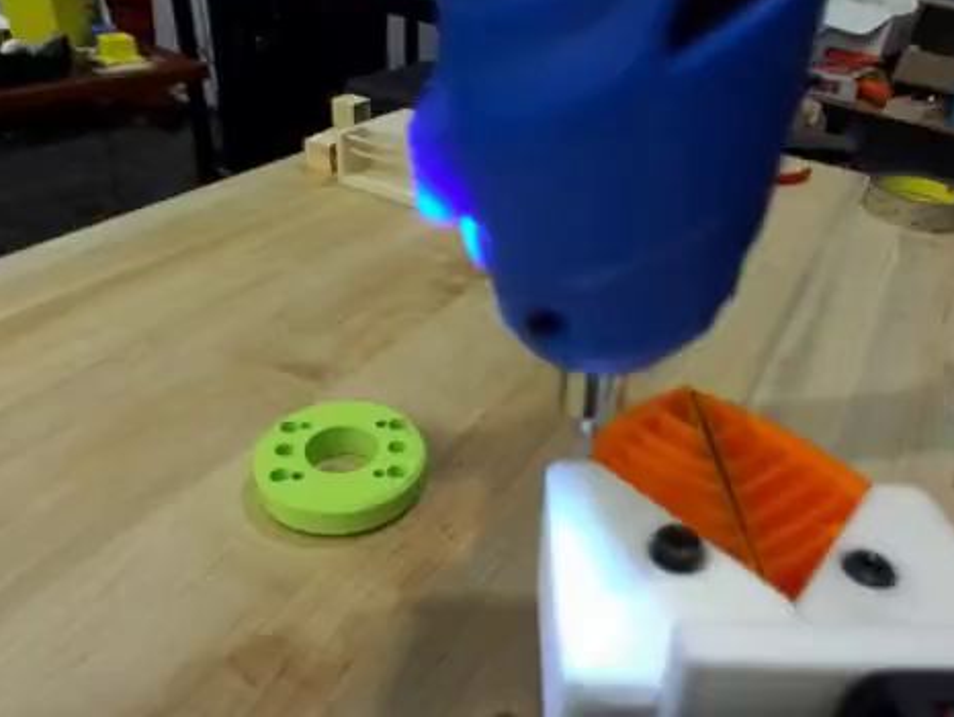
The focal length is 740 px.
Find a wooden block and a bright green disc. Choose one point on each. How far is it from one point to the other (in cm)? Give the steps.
Wooden block: at (351, 105), depth ≈ 78.2 cm
Bright green disc: at (342, 451), depth ≈ 40.9 cm
Difference across the image ≈ 32.4 cm
Depth difference = 78.2 − 40.9 = 37.3 cm
Straight-line distance = √(difference across the image² + depth difference²) = √(32.4² + 37.3²) = 49.4 cm
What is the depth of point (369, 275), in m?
0.593
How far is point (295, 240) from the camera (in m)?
0.632
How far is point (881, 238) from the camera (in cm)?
72.8
